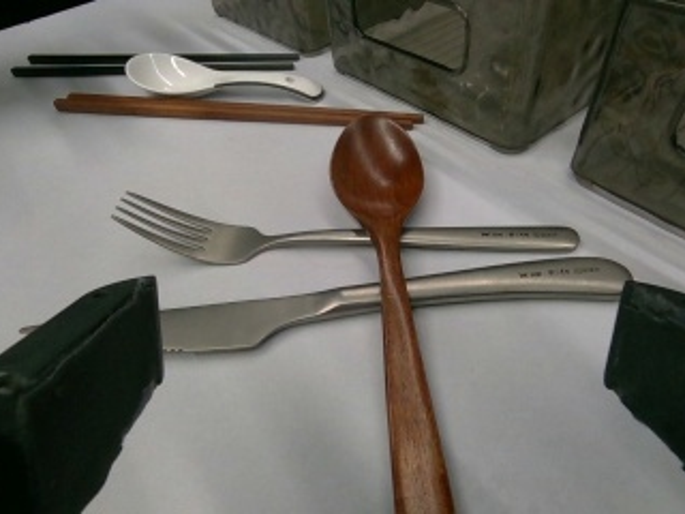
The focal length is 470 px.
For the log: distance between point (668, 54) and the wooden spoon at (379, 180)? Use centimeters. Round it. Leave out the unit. 11
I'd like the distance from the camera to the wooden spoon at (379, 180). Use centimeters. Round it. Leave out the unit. 20
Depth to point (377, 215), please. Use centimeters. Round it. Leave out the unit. 19
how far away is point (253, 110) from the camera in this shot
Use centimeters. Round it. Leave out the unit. 28
